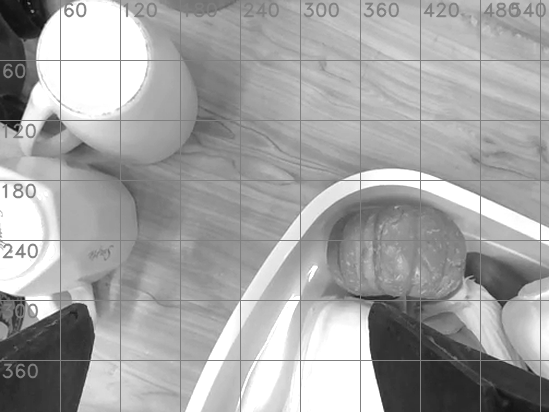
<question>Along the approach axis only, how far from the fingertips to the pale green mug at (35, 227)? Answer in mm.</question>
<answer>73 mm</answer>
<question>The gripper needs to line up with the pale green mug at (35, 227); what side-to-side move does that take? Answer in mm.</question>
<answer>left by 88 mm</answer>
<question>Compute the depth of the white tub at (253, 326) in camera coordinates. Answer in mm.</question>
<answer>277 mm</answer>
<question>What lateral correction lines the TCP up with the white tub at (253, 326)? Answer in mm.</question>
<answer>right by 19 mm</answer>
